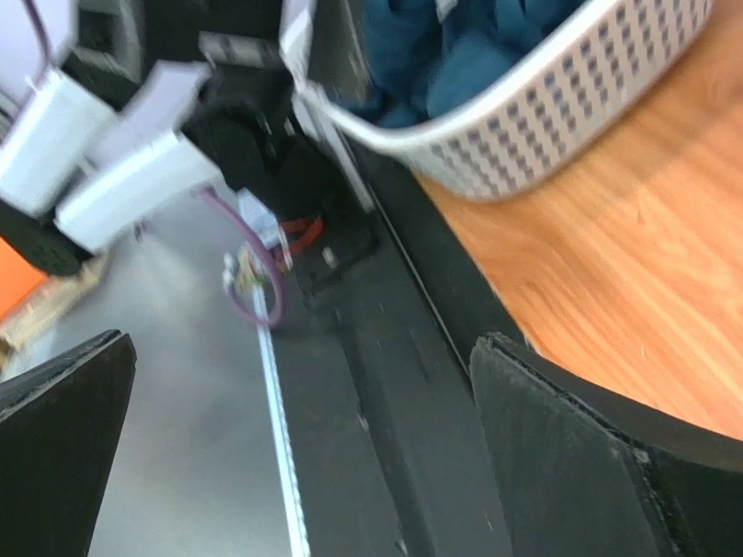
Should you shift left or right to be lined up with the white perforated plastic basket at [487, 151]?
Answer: right
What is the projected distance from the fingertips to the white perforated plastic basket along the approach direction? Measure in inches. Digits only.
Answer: 7.2
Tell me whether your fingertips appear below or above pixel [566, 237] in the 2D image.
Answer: below
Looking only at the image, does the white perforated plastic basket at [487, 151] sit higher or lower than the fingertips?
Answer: higher
